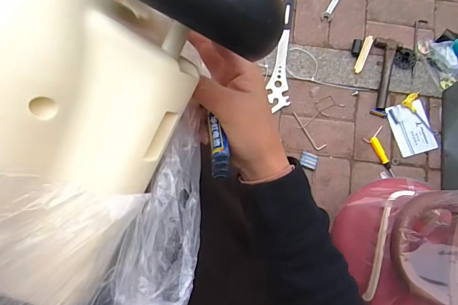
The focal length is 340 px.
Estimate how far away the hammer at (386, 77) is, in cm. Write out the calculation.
Opposite edges: (383, 38), (383, 109)
Actual size parallel to the image plane ~ 18.8 cm
Size in pixels = 109 - 38 = 71 px
Distance = focal length * actual size / size in pixels = 340 * 18.8 / 71 = 90.0 cm
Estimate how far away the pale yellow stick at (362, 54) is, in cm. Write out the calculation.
Opposite edges: (370, 35), (356, 73)
Actual size parallel to the image plane ~ 11.0 cm
Size in pixels = sqrt((370 - 356)**2 + (73 - 35)**2) = 40 px
Distance = focal length * actual size / size in pixels = 340 * 11.0 / 40 = 93.5 cm
